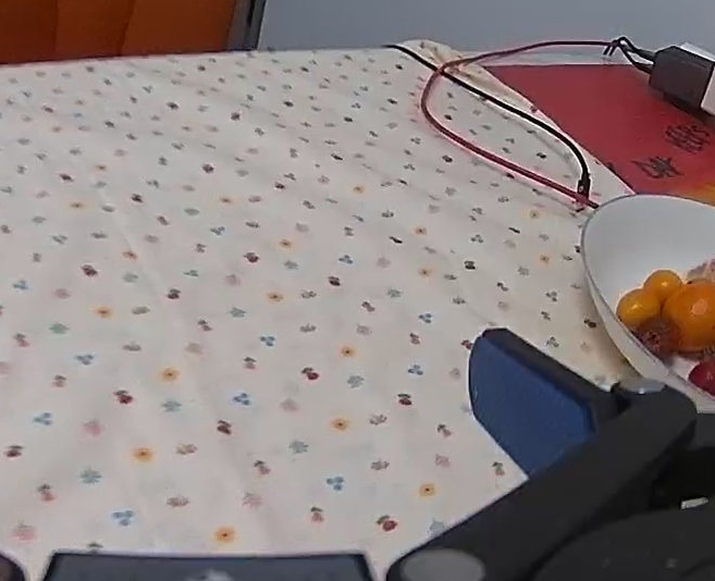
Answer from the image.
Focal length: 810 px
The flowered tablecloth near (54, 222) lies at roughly 16.8 inches from the camera.
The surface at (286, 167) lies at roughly 20.8 inches from the camera.
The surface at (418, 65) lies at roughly 27.9 inches from the camera.
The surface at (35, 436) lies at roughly 12.4 inches from the camera.
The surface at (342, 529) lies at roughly 12.7 inches from the camera.
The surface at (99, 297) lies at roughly 15.4 inches from the camera.
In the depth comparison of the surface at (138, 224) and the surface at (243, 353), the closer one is the surface at (243, 353).
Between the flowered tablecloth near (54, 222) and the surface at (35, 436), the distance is 6.0 inches.
